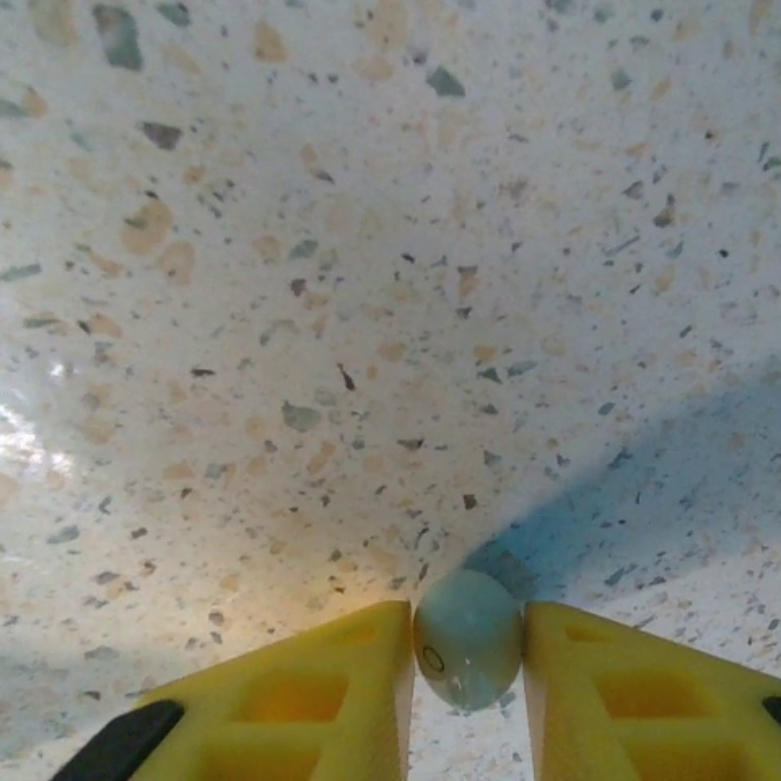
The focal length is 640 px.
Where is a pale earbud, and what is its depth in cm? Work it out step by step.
Position in the image: (464, 635)
Edge pixels: (468, 570), (468, 710)
Span in pixels = 710 - 570 = 140 px
Physical span ≈ 1.9 cm
Depth = focal length × physical span / span in pixels = 640 × 1.9 / 140 = 8.7 cm
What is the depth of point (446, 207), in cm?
6.7
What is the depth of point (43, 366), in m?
0.063
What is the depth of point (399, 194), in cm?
6.5
